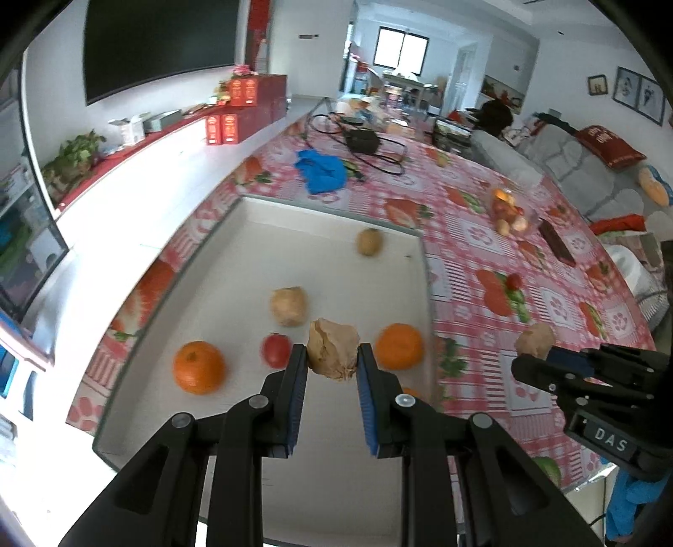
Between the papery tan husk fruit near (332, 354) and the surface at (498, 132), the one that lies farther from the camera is the surface at (498, 132).
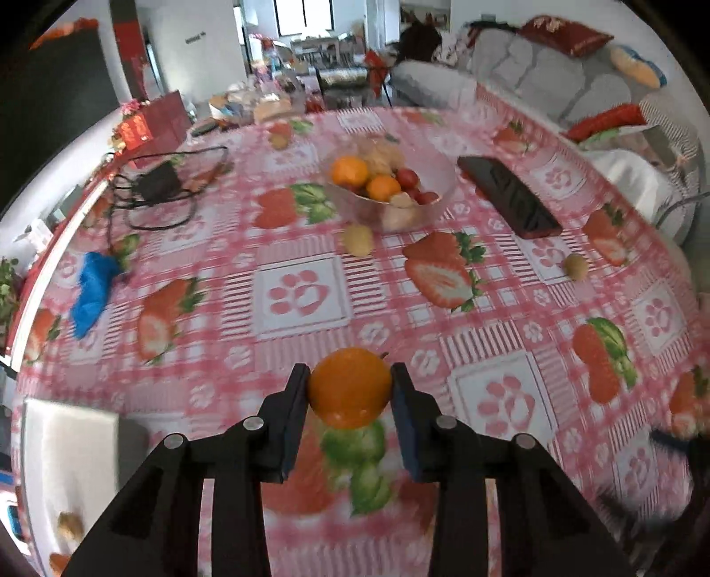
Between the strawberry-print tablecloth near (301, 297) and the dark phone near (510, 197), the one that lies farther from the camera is the dark phone.
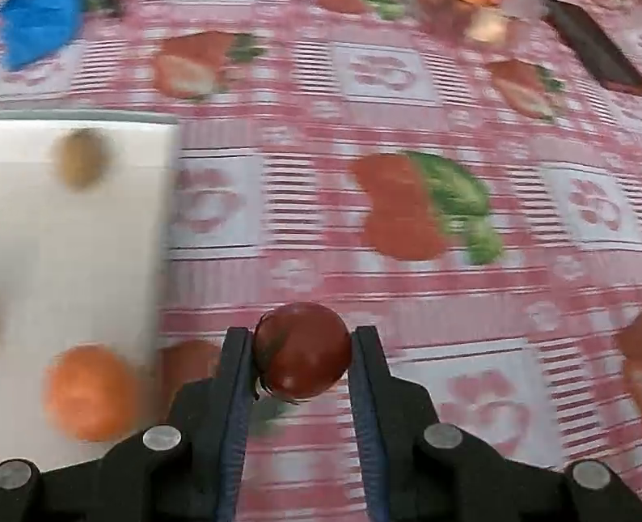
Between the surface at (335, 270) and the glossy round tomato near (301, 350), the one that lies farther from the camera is the surface at (335, 270).
